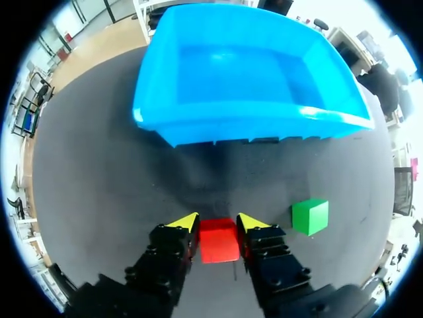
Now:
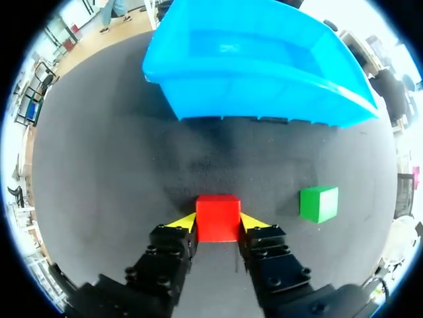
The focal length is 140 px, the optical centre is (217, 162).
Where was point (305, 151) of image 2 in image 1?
[296, 167]
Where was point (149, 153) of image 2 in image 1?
[148, 179]
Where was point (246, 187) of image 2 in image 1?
[240, 206]
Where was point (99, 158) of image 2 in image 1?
[101, 182]
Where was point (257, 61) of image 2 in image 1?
[244, 102]
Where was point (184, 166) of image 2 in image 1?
[182, 191]
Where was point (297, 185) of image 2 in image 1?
[290, 200]
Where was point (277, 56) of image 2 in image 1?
[268, 70]
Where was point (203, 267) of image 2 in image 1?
[206, 277]
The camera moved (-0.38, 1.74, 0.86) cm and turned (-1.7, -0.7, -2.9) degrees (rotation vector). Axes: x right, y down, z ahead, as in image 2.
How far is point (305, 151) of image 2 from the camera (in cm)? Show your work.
Match in image 1: (296, 167)
Lens distortion: too large to triangulate
Depth by eye ≈ 12.3 cm
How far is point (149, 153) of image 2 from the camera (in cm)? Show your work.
Match in image 1: (148, 179)
Lens distortion: too large to triangulate
Depth by eye ≈ 11.3 cm
